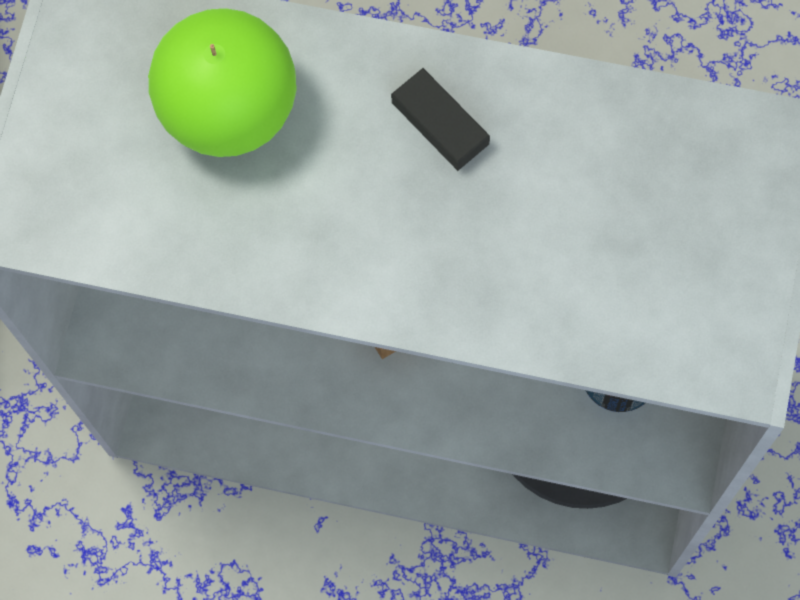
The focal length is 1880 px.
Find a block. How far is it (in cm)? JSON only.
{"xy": [440, 119], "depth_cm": 107.9}
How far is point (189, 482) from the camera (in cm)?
156.6
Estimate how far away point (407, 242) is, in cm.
107.3
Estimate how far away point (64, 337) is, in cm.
132.9
